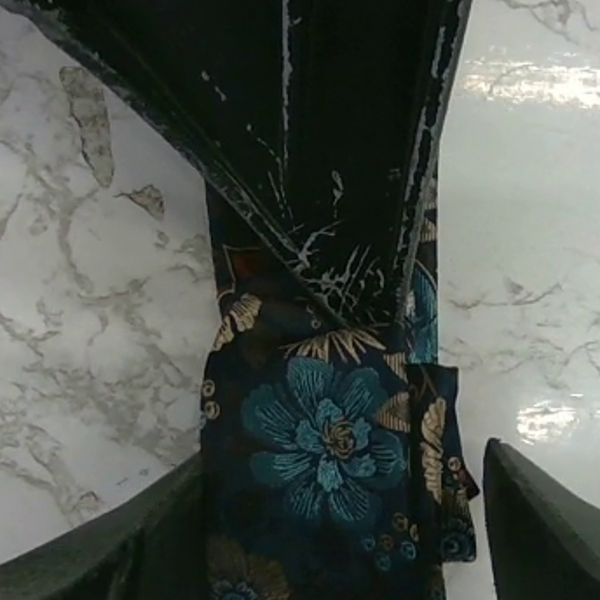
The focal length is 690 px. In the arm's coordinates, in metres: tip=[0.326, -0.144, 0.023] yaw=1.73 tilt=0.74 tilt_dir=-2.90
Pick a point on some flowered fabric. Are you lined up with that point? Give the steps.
Flowered fabric: at (339, 485)
Going straight down, the gripper lands at: (354, 461)
Offset right in the image: about -0.001 m
Offset up in the image: about 0.001 m
Image right, in the arm's axes = (cos(yaw), sin(yaw)) = (cos(1.73), sin(1.73)) = (-0.159, 0.987)
Image up, in the arm's axes = (-sin(yaw), cos(yaw)) = (-0.987, -0.159)
Move = offset right * image right + offset up * image up = -0.001 * (-0.159, 0.987) + 0.001 * (-0.987, -0.159) = (-0.001, -0.001) m
Goal = tip + move = (0.326, -0.144) + (-0.001, -0.001) = (0.325, -0.145) m
Distance to move = sqrt((-0.001)^2 + (-0.001)^2) = 0.001 m
Lined up (within 0.02 m)? 0.001 < 0.02, so yes
